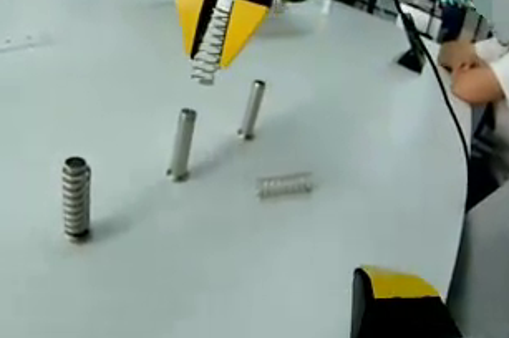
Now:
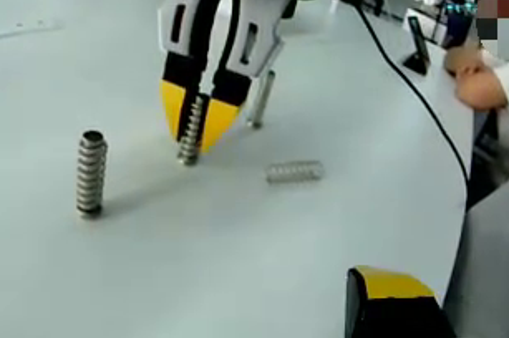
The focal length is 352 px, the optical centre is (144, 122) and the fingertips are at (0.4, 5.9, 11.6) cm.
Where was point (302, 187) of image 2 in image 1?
[295, 200]
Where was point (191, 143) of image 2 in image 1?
[180, 160]
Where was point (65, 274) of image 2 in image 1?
[55, 298]
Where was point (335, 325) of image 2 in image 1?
[339, 333]
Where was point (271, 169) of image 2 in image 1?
[263, 183]
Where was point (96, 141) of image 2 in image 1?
[80, 167]
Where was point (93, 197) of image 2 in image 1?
[80, 222]
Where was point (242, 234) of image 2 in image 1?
[234, 251]
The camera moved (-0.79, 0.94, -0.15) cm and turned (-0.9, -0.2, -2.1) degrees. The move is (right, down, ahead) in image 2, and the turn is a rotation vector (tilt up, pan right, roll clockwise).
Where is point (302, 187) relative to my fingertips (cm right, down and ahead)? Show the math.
Match in image 1: (295, 200)
Lens distortion: too large to triangulate
Depth by eye ~ 26.2 cm
Right of the camera ~ 12.8 cm
Down from the camera ~ 5.3 cm
Offset = (right, down, depth) - fingertips = (12.8, 5.3, 26.2) - (0.4, 5.9, 11.6) = (12.4, -0.6, 14.6) cm
Is that point where the fingertips would close? no
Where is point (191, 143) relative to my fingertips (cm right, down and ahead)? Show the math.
Match in image 1: (180, 160)
Lens distortion: small
Corrected for the turn = (180, 160) rotated by (0.9, 0.2, 2.1) degrees = (180, 156)
Disparity in y = 156 - 143 = 13 px
Pixels from centre = 156 - 122 = 34 px
Depth = (focal length * move down - pixels from centre * move ahead) / disparity = (352 * 0.94 - 34 * (-0.15)) / 13 = (330.88 - (-5.1)) / 13 = 335.98 / 13 = 25.8 cm
Right of the camera = (x - centre x) * depth / focal length = (191 - 144) * 25.8 / 352 = 3.4 cm
Down from the camera = (y - centre y) * depth / focal length = (143 - 122) * 25.8 / 352 = 1.5 cm
Offset = (right, down, depth) - fingertips = (3.4, 1.5, 25.8) - (0.4, 5.9, 11.6) = (3.0, -4.4, 14.2) cm
Is that point where the fingertips would close? no
